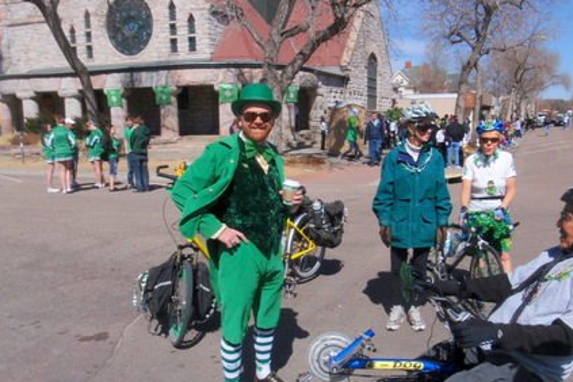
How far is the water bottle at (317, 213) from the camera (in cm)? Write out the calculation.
Edge pixels: (317, 199), (318, 228)
True size ≈ 32.7 cm
Size in pixels = √((318 - 317)² + (228 - 199)²) = 29 px
Focal length ≈ 520 px
Depth = focal length × true size / size in pixels = 520 × 32.7 / 29 = 586.3 cm
